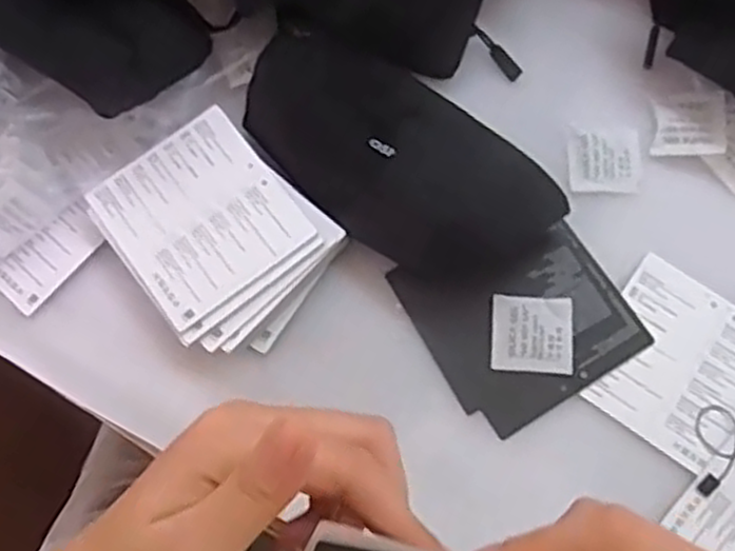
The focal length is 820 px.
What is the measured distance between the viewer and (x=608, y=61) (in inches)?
18.99

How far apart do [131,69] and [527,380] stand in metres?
0.275

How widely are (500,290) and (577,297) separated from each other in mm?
42

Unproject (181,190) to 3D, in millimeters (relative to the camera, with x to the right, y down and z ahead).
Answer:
(-102, -47, 450)

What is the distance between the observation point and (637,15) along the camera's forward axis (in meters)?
0.490

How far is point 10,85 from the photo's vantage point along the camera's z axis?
0.426 meters

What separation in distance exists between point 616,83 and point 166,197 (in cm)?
26.7

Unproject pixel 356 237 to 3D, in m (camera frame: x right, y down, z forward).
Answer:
(-0.006, -0.021, 0.455)

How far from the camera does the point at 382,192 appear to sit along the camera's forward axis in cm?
45.7

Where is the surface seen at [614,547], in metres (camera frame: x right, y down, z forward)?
(0.064, 0.070, 0.212)

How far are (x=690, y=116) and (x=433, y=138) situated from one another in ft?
0.475

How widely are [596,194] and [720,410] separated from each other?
132 mm

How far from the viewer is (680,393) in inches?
16.84

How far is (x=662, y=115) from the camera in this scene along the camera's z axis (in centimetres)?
46.5

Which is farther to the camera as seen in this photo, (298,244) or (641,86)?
(641,86)

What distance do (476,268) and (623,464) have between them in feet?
0.413

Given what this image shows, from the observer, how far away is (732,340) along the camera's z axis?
435 millimetres

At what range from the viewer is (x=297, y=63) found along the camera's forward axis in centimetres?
46.7

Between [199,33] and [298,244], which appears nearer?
[298,244]

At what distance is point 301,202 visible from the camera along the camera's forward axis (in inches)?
17.50
